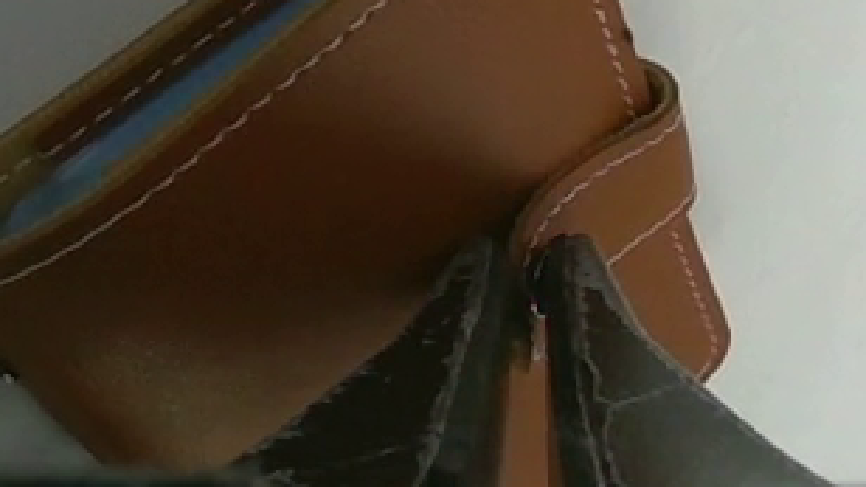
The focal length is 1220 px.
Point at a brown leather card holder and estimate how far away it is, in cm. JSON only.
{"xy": [392, 99], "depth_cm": 13.0}
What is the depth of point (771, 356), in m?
0.237
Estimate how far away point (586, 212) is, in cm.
15.1
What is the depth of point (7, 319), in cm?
11.4
